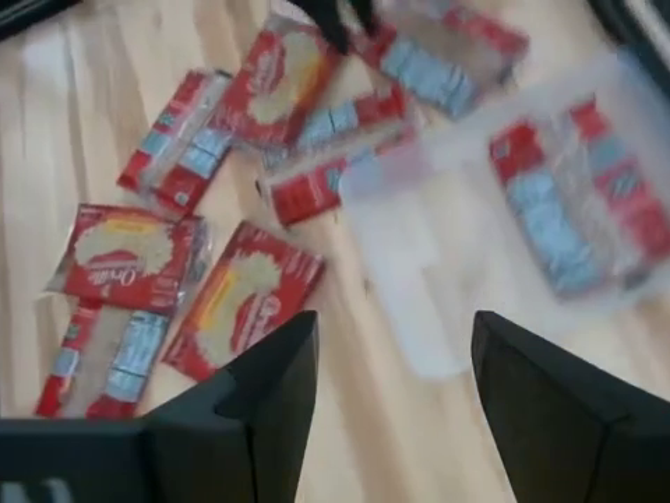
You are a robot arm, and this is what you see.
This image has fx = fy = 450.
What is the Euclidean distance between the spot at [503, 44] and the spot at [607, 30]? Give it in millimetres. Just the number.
99
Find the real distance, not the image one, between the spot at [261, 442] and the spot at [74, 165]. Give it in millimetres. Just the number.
573
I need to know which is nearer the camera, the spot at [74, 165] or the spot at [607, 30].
spot at [607, 30]
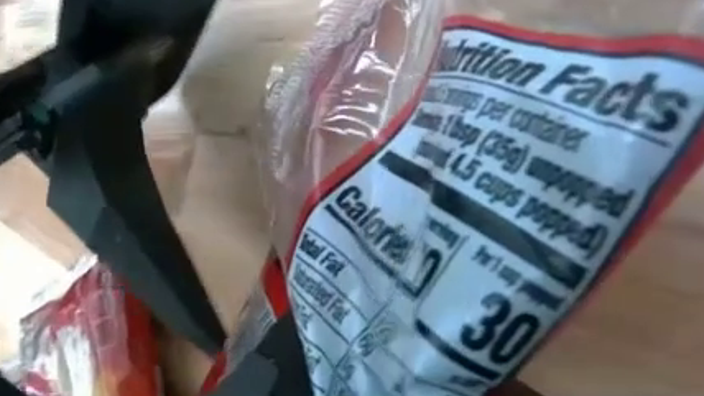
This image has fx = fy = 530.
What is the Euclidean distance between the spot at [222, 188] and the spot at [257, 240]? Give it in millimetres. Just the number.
26
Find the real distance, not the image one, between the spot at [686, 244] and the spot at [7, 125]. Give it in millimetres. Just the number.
149
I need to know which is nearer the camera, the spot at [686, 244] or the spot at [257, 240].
spot at [686, 244]
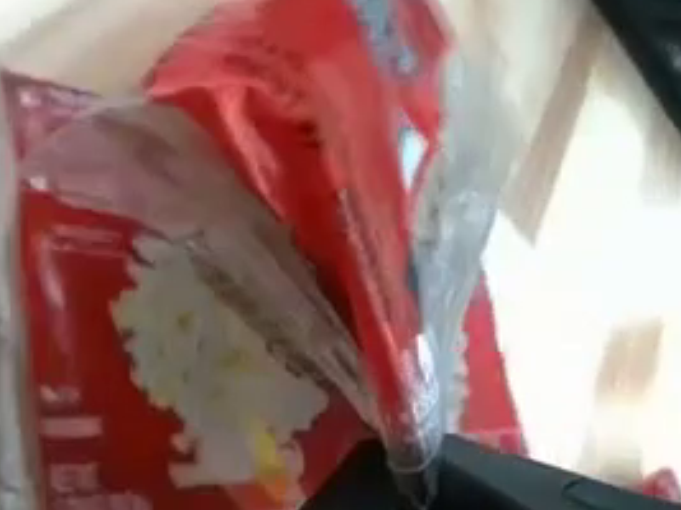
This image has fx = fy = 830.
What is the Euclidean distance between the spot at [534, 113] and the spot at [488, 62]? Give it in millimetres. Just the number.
34
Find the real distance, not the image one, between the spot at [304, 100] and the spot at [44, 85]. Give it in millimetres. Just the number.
99
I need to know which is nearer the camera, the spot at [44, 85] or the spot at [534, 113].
spot at [44, 85]
